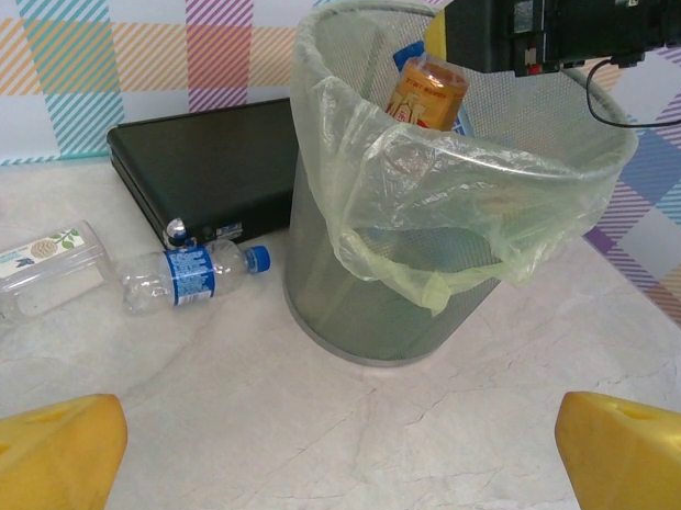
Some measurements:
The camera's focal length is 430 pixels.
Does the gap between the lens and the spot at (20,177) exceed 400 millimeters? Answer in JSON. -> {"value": true}
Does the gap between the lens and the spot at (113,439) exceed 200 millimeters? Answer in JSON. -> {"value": false}
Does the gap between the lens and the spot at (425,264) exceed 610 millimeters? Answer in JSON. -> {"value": false}
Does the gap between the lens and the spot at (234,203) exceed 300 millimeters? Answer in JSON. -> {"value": true}
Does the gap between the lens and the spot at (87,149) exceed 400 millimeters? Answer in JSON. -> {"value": true}
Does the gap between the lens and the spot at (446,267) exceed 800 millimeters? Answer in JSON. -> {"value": false}
